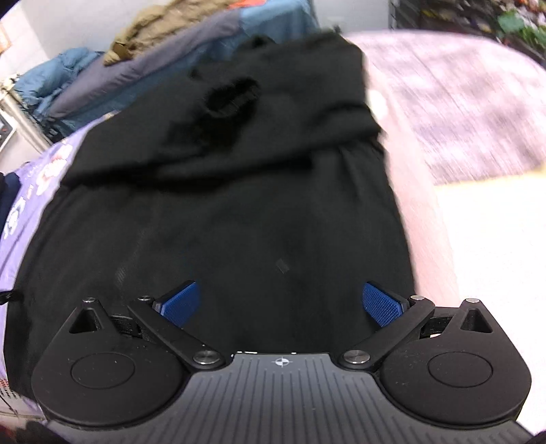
Camera-wise, the pink blanket at pixel [460, 102] or pixel [449, 271], which is closer? Looks like pixel [449, 271].
What depth does the camera see the black garment at pixel [238, 222] at? Roughly is fine. Roughly 252mm from the viewpoint.
How far is pixel [363, 39] from where the picture was taken? Roughly is fine. Estimated at 400mm.
